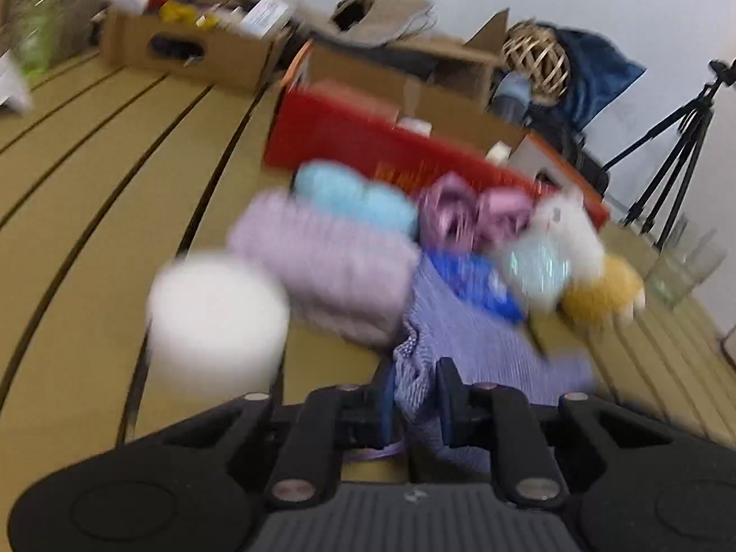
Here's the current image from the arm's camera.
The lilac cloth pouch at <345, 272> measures 5.2 cm across.
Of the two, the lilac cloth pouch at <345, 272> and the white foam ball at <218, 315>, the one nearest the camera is the white foam ball.
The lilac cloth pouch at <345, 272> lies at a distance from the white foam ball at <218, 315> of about 6.3 cm.
